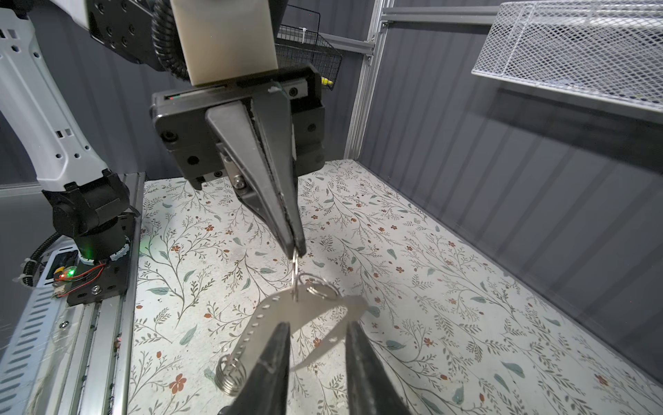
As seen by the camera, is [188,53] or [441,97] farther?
[441,97]

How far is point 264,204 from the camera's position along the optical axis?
0.112m

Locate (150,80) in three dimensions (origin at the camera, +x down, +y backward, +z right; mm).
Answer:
(-286, -583, -424)

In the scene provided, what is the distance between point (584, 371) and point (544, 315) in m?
0.092

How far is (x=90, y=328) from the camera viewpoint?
0.330 meters

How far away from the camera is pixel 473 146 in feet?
1.957

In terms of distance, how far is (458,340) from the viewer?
390 mm

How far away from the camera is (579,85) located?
13.75 inches

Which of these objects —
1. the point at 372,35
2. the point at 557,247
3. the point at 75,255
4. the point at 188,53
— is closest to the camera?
the point at 188,53

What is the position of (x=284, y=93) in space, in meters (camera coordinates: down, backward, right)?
(-0.058, -0.134, -0.020)

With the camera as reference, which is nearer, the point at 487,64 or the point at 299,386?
the point at 299,386

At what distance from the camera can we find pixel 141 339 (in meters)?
0.325

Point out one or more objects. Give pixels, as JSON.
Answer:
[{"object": "small ring", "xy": [295, 267]}, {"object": "keyring", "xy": [287, 305]}]

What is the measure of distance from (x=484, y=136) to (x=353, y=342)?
65.9 centimetres

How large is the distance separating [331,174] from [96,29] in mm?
673

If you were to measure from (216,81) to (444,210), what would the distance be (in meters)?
0.712

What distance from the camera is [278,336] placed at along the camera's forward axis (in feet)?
0.267

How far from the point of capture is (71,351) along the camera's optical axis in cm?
30.1
